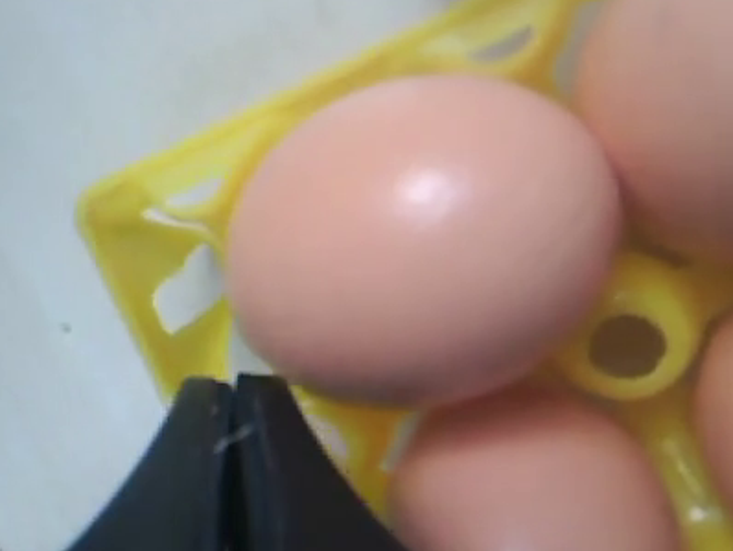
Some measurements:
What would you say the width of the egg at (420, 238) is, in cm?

I'd estimate 4.9 cm.

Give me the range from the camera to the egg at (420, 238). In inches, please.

It's about 4.1 in away.

